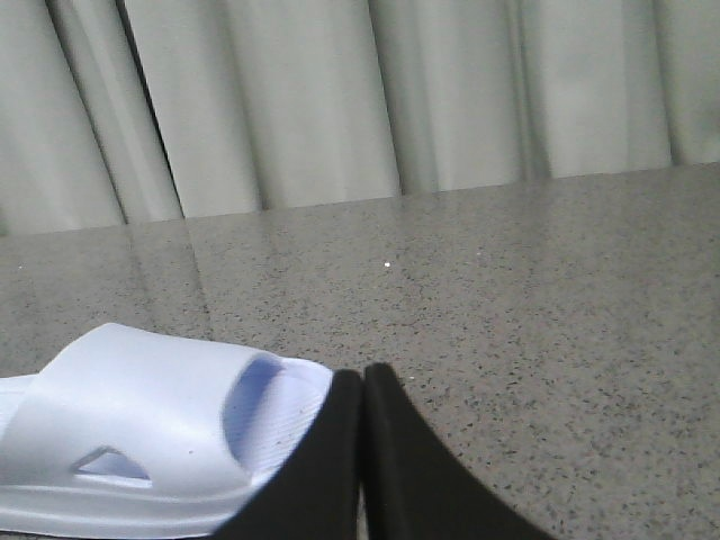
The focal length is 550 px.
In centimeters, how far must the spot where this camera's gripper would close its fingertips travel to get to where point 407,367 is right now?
19.0

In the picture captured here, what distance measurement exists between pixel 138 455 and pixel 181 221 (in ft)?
1.598

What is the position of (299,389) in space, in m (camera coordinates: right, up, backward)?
(-0.031, -0.064, -0.267)

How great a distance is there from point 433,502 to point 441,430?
0.193 m

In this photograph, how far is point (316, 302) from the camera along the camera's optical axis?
15.73 inches

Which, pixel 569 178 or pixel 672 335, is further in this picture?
pixel 569 178

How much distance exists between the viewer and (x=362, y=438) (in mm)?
87

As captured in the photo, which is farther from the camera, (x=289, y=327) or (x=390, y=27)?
(x=390, y=27)

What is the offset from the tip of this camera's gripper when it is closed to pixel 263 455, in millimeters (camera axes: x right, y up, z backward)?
(-42, -50, -113)

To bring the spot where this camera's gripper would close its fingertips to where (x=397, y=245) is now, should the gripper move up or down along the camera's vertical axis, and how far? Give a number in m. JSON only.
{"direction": "up", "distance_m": 0.043}

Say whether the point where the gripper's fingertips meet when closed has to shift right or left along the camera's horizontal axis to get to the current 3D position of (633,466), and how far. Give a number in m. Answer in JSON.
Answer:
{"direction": "right", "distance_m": 0.105}

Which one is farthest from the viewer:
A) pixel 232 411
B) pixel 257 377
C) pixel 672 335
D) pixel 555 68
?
pixel 555 68

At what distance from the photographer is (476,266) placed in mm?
421

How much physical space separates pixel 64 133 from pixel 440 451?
0.693 m

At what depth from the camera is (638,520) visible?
0.195m

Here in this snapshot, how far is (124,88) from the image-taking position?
0.617 metres

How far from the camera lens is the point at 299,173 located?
66.4cm

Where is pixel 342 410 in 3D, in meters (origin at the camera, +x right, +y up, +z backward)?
(-0.004, -0.026, -0.093)

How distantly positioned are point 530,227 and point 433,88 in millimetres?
209

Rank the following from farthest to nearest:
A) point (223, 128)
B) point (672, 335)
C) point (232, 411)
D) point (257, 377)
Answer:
1. point (223, 128)
2. point (672, 335)
3. point (257, 377)
4. point (232, 411)

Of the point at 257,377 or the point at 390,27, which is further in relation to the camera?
the point at 390,27

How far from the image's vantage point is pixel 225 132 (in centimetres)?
63.1

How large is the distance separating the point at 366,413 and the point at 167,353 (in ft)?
0.612

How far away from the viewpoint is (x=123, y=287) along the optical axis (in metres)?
0.480

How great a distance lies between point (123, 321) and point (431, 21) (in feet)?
1.366

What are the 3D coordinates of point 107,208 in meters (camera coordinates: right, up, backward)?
(-0.314, 0.061, -0.678)

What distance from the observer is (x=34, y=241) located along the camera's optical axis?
0.665 meters
